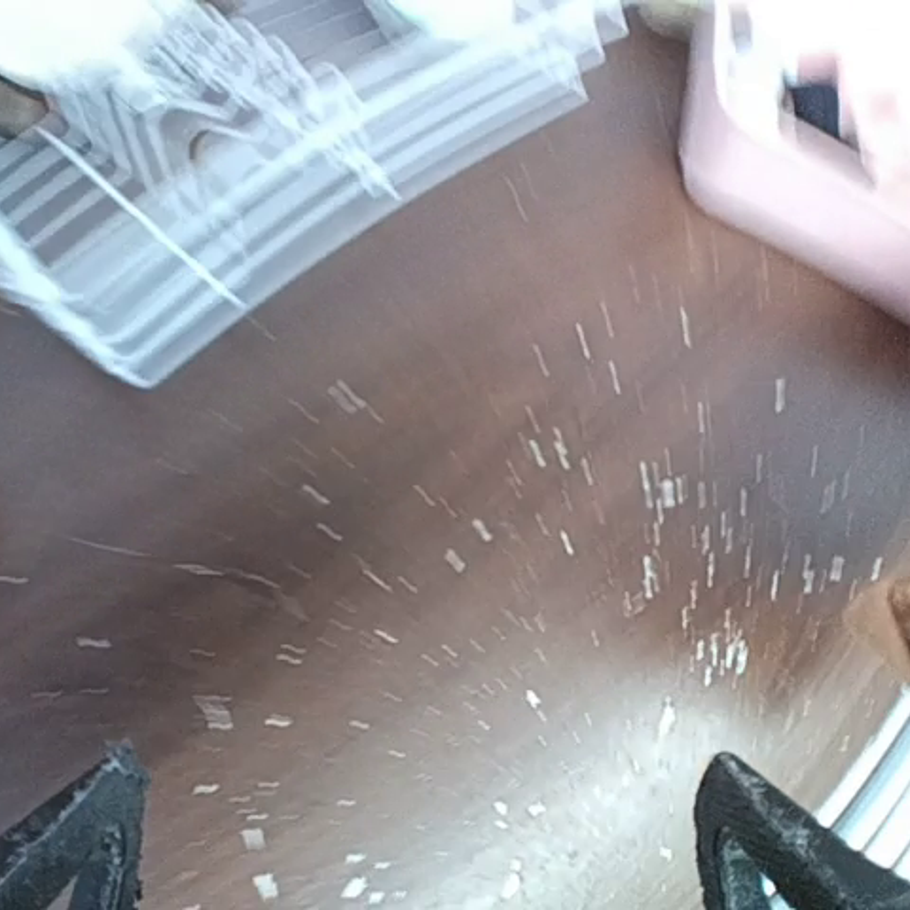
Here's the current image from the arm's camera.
Is the brown cloth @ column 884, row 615 positioned less than 300 millimeters from the arm's fingertips?
yep
